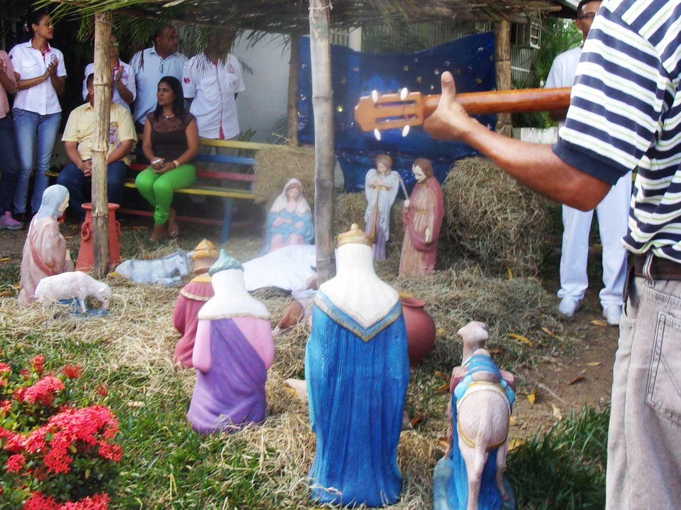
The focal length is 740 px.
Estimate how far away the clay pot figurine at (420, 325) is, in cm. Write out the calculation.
Opposite edges: (404, 293), (414, 366)
True span ≈ 40.4 cm
Span in the image = √((414 - 404)² + (366 - 293)²) = 74 px
Distance = focal length × true span / span in the image = 740 × 40.4 / 74 = 404.0 cm
